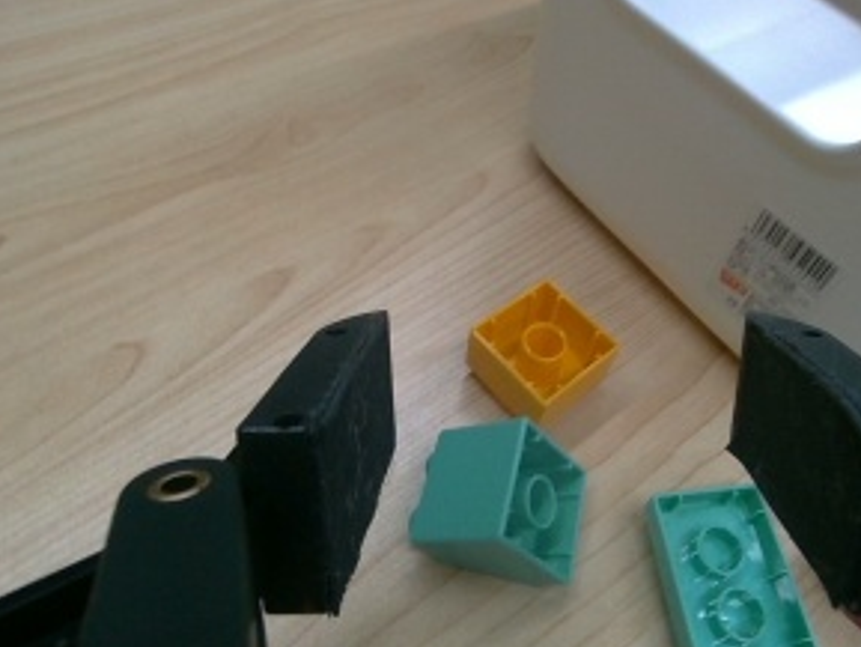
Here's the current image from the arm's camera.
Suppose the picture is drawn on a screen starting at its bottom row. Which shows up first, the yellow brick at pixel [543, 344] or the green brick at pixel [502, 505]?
the green brick
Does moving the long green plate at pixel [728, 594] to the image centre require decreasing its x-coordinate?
yes
